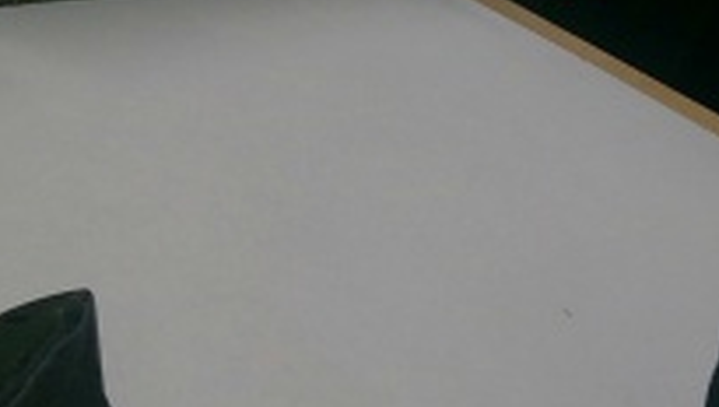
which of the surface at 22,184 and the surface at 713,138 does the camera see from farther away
the surface at 713,138
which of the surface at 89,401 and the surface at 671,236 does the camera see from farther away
the surface at 671,236
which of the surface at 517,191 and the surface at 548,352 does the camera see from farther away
the surface at 517,191
